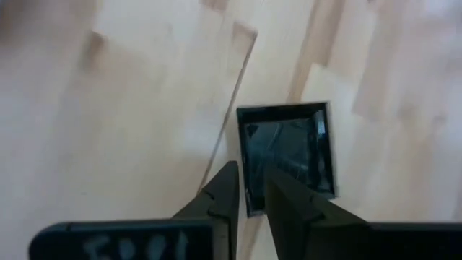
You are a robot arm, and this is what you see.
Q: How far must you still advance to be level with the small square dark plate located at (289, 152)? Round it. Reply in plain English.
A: The forward distance from the fingertips along the gripper's axis to the small square dark plate located at (289, 152) is 0.04 m.
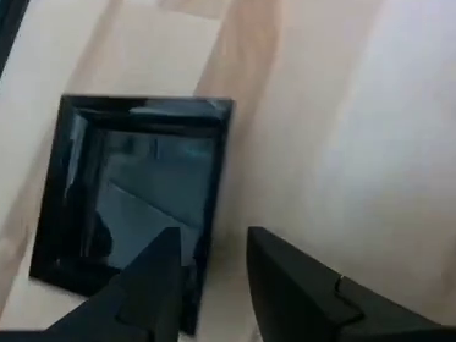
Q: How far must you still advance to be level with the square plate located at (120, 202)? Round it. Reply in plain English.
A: The forward distance from the fingertips along the gripper's axis to the square plate located at (120, 202) is 0.02 m.
